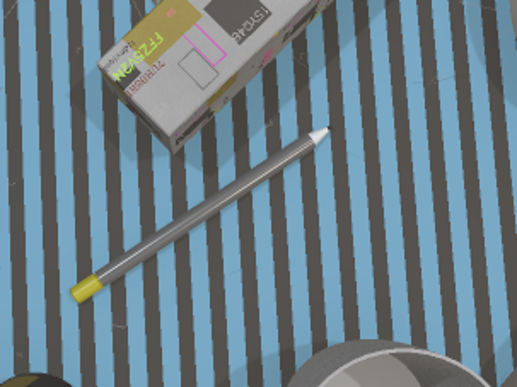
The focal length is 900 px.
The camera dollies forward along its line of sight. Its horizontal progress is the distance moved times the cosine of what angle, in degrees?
84°.
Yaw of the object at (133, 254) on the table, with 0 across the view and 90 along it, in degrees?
34°.
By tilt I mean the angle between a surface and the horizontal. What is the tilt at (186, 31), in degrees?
0°.
